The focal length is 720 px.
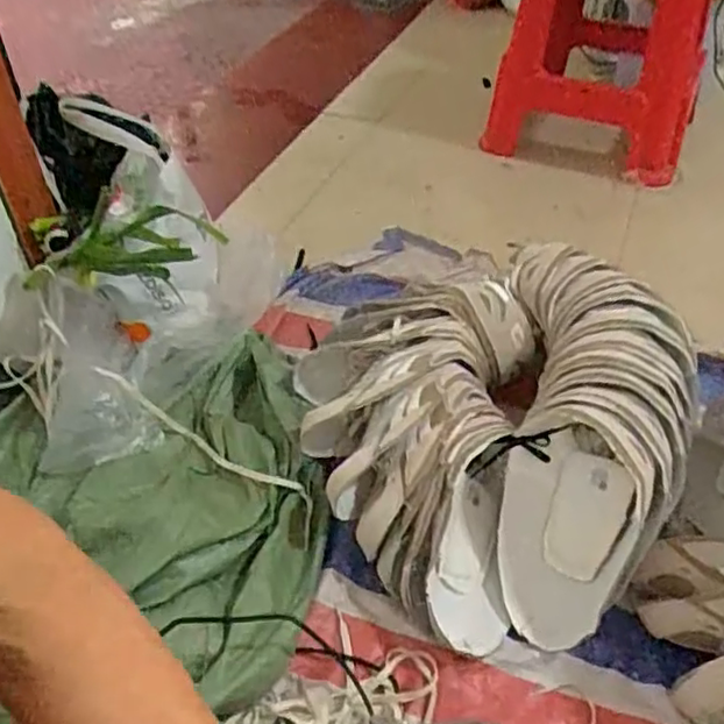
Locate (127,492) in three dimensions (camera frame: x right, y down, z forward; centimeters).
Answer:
(-26.3, 14.7, 80.8)

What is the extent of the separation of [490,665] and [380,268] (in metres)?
0.692

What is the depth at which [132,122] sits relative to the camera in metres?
1.004

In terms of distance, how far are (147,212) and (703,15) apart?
3.811 ft

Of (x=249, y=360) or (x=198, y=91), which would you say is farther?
(x=198, y=91)

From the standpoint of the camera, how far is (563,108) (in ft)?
4.815

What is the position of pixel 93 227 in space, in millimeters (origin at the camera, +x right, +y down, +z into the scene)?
(-329, -165, 883)

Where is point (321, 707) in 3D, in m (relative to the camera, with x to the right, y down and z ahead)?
(-0.040, 0.343, 0.717)

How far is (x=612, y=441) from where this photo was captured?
710 mm

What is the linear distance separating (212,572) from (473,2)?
1.806 m

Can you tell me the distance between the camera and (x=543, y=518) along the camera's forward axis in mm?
781

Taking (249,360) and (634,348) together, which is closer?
(634,348)

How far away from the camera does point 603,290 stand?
90.5 centimetres

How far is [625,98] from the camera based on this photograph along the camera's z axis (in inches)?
56.61

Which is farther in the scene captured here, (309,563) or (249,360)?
(249,360)

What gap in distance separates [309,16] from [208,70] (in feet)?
1.631

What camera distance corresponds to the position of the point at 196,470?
2.862ft

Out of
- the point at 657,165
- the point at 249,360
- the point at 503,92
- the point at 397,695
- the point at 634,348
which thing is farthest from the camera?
the point at 503,92

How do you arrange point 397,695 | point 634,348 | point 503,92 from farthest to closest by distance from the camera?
point 503,92, point 634,348, point 397,695

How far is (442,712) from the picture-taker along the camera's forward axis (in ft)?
2.326

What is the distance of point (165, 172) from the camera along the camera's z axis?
96.3cm

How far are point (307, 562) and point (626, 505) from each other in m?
0.349

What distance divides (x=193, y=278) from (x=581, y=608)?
2.128ft
